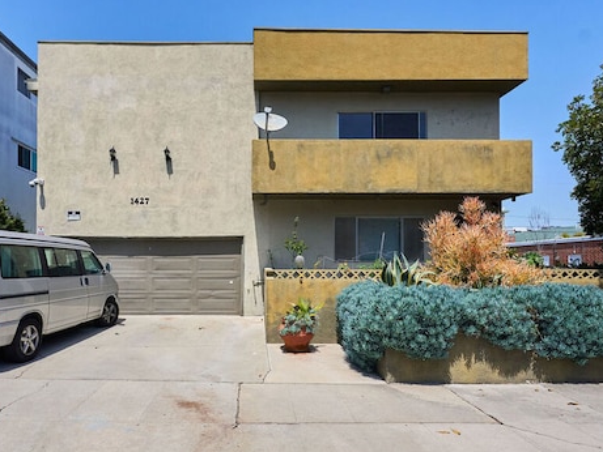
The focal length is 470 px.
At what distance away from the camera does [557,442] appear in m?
4.74

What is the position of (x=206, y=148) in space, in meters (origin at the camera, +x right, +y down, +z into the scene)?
(-2.46, -2.00, 11.96)

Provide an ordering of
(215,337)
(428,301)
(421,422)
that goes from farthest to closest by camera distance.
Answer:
(215,337) > (428,301) > (421,422)

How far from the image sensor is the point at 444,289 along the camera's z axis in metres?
6.94

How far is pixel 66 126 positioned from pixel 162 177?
2839 mm

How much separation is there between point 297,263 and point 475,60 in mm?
6495

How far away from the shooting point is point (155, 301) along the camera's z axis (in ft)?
39.5

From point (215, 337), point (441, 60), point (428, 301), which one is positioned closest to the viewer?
point (428, 301)

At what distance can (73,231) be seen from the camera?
38.3 feet

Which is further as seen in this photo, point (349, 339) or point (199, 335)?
point (199, 335)

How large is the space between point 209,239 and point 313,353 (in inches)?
196

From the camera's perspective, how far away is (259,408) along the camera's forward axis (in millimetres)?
5356

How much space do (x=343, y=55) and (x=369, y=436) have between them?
29.7ft

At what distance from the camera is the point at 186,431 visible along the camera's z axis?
4.60 m

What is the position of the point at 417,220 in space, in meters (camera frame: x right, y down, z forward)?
(2.94, -0.15, 12.28)

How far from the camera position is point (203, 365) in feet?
23.6

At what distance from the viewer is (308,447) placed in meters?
4.36

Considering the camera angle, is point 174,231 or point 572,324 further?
point 174,231

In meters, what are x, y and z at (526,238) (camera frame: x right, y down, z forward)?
(19.05, 1.04, 41.89)

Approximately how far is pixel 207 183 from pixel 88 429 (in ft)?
26.4

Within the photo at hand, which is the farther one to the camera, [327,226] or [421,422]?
[327,226]

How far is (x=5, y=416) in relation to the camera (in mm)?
4786

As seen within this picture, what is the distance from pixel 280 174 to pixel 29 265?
5.56 metres
